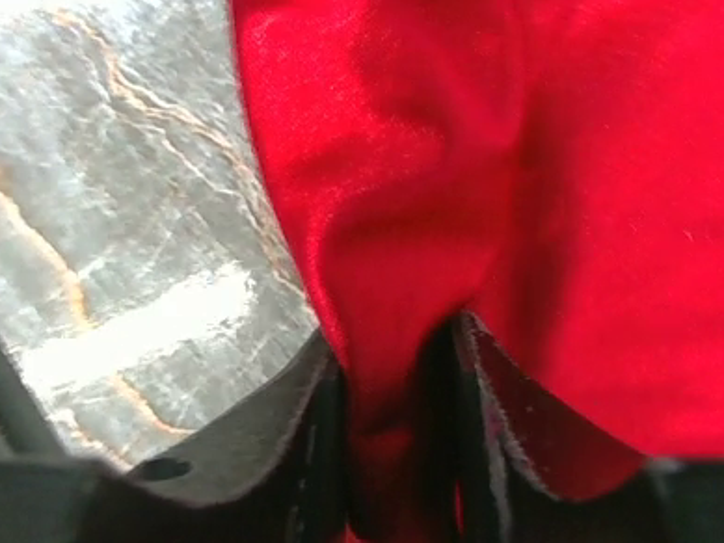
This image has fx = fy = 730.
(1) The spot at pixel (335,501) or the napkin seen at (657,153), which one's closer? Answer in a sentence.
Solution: The spot at pixel (335,501) is the nearer one.
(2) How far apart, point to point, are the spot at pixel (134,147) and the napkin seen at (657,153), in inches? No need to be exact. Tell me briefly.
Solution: roughly 4 inches
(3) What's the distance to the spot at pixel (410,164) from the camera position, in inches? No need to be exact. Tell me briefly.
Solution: Close to 5 inches.
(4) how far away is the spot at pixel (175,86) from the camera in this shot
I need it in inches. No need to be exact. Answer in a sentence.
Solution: It's 6 inches away.
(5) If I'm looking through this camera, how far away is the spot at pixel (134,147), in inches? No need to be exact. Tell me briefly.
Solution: Estimated at 6 inches.
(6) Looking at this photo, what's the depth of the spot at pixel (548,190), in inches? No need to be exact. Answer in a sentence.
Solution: I'd say 6 inches.
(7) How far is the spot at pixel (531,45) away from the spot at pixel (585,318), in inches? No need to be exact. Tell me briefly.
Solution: Around 2 inches, point to point.
